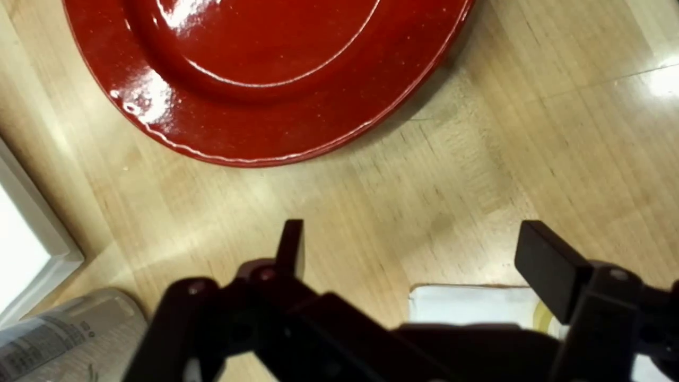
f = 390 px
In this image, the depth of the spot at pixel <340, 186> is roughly 0.238 metres.
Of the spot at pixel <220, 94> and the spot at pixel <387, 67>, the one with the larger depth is the spot at pixel <220, 94>.
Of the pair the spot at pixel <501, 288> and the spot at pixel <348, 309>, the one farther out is the spot at pixel <501, 288>.
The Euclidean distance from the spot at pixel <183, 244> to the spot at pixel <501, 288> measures 0.209 metres.
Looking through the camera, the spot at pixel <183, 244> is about 0.275 metres away.
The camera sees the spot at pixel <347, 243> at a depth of 0.240 metres.
